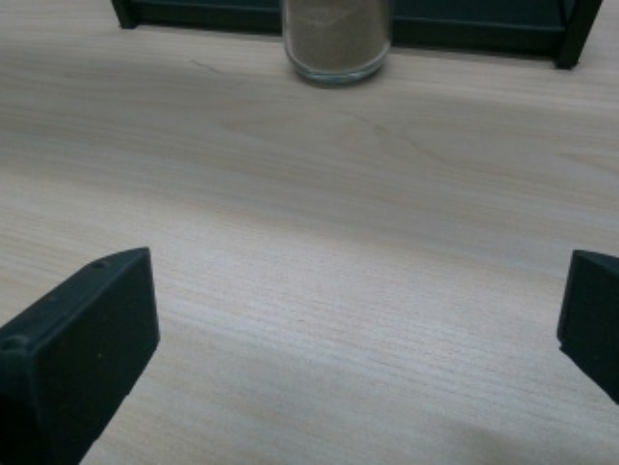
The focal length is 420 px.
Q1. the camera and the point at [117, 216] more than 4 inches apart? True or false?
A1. true

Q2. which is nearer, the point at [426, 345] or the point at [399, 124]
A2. the point at [426, 345]

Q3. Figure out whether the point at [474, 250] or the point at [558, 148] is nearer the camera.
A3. the point at [474, 250]

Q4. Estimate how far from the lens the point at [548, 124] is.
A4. 7.2 inches

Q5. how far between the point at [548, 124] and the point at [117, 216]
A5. 7.3 inches

